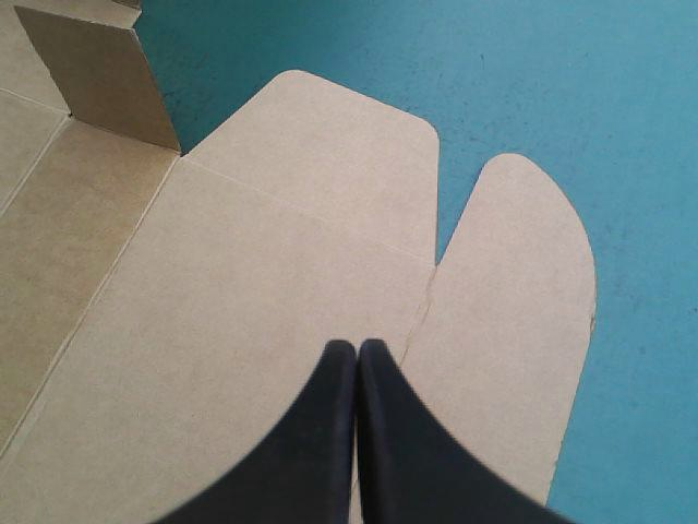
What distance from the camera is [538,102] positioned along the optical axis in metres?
0.385

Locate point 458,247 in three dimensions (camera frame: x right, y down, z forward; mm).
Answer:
(71, 7, 349)

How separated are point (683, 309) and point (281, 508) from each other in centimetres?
34.6

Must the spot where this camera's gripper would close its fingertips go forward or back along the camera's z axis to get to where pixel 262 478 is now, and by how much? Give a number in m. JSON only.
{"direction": "back", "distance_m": 0.054}

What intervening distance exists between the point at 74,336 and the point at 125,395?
0.046 metres

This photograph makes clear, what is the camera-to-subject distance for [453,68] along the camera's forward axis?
1.301 ft

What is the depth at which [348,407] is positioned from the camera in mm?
92

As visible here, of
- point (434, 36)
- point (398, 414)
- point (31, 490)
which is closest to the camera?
point (398, 414)

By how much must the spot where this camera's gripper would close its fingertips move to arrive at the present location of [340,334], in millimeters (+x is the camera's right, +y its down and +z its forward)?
(-6, 26, 198)

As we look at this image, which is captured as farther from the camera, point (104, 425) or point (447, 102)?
point (447, 102)

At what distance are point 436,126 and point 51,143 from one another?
0.258m

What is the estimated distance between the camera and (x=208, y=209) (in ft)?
1.133

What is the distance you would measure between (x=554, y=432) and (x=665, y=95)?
24.9cm

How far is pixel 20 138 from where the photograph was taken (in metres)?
0.357

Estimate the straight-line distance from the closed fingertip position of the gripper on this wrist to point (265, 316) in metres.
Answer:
0.205

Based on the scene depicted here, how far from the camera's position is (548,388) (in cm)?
31.8

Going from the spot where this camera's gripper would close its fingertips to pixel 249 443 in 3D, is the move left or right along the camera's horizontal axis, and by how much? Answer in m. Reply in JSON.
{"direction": "left", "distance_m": 0.055}

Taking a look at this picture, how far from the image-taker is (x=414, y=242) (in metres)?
0.348

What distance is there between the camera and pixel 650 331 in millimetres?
330

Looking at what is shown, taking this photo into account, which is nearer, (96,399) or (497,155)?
(96,399)

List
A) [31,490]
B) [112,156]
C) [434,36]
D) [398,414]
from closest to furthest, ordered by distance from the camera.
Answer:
1. [398,414]
2. [31,490]
3. [112,156]
4. [434,36]

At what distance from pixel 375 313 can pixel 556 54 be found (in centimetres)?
23.8

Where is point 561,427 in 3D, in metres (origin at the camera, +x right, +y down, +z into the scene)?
(0.122, 0.109, 0.312)

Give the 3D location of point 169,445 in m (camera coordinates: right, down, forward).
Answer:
(-0.095, 0.112, 0.290)

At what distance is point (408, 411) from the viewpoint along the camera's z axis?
0.088 metres

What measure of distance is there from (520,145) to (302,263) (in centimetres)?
17.2

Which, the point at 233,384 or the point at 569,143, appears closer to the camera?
the point at 233,384
